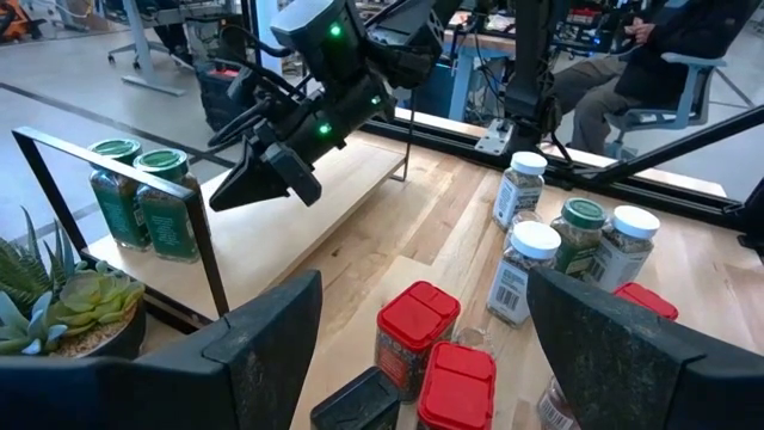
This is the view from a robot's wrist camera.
the green lid seen at x=581, y=213 width (real): 4.3 cm
farther from viewpoint the green lid seen at x=581, y=213 vs the potted plant seen at x=73, y=311: The green lid
true distance the potted plant seen at x=73, y=311 to the green lid seen at x=581, y=213: 47.4 cm
